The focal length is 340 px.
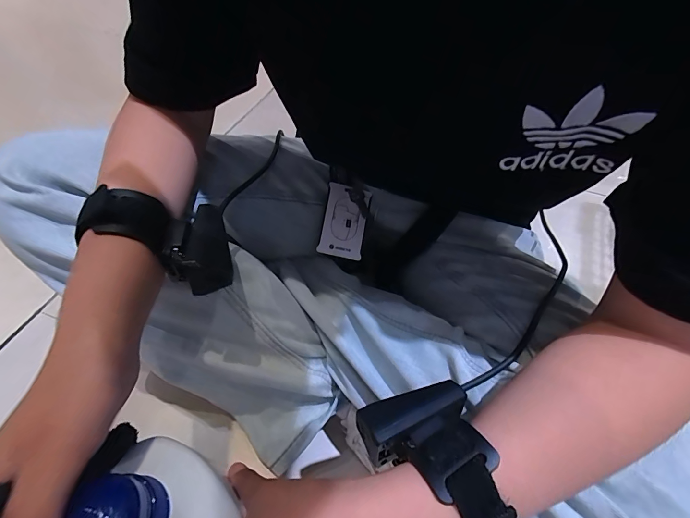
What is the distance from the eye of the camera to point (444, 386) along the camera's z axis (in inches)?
9.02

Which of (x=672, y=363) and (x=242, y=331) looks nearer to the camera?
(x=672, y=363)

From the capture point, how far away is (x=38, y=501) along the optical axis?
0.411ft

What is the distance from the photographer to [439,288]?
0.363m

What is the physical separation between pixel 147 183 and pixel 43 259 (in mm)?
115

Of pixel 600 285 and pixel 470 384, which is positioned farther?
pixel 600 285

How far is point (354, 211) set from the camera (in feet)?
1.324

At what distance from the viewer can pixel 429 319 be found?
31.3 centimetres

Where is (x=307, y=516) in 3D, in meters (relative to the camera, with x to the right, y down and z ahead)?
(-0.018, 0.122, 0.161)

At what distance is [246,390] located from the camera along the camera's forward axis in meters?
0.351

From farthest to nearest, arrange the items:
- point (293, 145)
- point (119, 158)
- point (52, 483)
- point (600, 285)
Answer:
1. point (600, 285)
2. point (293, 145)
3. point (119, 158)
4. point (52, 483)

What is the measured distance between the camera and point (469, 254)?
36.0 centimetres

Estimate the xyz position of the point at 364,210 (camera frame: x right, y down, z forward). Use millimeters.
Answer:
(23, -58, 407)

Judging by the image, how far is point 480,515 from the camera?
0.146 metres

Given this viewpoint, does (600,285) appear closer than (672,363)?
No

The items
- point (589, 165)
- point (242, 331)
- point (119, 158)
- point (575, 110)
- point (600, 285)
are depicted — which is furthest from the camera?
point (600, 285)

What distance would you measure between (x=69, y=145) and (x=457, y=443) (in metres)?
0.353

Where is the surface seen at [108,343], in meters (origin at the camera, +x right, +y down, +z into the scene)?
(-0.115, 0.041, 0.165)

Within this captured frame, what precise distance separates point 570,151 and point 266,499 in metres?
0.253

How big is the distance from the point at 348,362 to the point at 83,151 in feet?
0.950

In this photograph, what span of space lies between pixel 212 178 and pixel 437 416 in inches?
11.03

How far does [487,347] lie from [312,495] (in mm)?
182

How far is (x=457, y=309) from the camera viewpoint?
0.331 m
